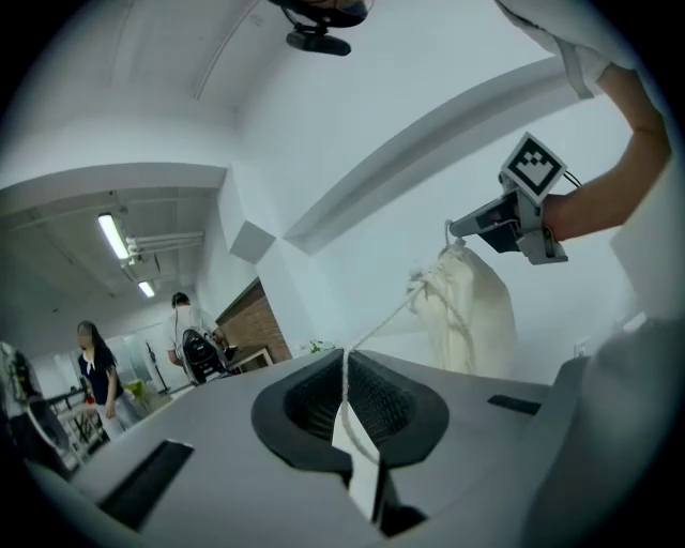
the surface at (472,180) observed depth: 19.5 in
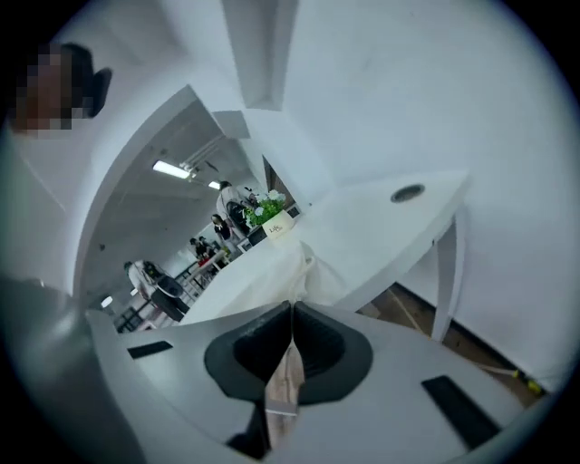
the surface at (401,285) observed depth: 27.8 in
